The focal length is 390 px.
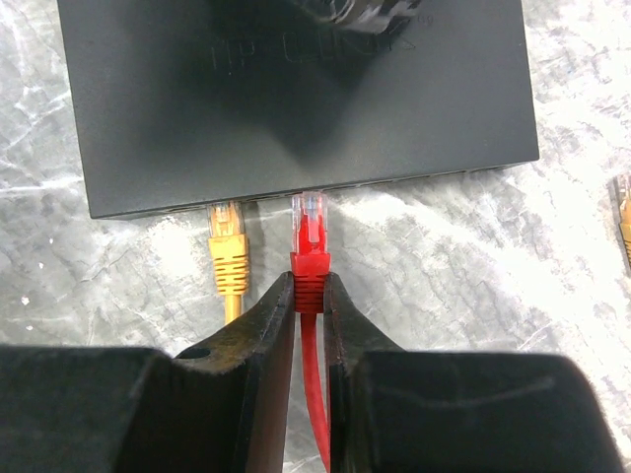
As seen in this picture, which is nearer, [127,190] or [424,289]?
[127,190]

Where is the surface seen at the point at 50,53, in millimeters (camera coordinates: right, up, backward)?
(-107, 71, -151)

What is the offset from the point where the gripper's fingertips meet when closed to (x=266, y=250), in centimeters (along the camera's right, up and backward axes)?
(-1.8, 1.2, -0.9)

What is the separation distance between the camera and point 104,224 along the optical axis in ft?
0.51

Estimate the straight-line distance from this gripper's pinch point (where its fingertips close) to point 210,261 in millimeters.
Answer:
42

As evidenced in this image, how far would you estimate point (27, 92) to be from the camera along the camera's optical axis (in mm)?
151

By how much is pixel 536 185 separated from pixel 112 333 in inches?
7.35

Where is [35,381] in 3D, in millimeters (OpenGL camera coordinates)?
(-24, -13, -33)

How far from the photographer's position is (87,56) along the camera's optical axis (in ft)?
0.42

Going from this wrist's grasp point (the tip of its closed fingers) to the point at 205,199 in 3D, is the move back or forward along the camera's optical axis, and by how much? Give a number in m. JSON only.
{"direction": "back", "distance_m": 0.018}

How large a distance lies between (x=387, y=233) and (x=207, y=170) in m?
0.07

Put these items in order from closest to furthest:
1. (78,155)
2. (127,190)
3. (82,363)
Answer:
(82,363), (127,190), (78,155)

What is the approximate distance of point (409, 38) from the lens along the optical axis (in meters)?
0.13

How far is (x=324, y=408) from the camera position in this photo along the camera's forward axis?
0.15 meters

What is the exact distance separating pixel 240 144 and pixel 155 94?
0.03 metres

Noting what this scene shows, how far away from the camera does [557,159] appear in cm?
16.5

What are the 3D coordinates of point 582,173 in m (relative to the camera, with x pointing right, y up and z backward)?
(0.111, 0.026, -0.165)

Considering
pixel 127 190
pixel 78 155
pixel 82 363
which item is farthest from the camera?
pixel 78 155

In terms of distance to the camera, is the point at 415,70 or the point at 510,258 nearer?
the point at 415,70

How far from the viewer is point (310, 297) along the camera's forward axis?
0.14 metres

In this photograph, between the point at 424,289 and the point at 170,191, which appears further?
the point at 424,289

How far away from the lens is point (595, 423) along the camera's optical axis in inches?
1.20

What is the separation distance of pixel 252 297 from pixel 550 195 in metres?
0.13

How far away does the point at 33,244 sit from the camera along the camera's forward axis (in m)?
0.15

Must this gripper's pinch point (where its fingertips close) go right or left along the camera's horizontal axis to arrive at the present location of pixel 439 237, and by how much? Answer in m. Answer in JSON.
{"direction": "right", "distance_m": 0.054}

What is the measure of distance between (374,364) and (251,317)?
6.9cm

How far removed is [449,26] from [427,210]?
2.70 inches
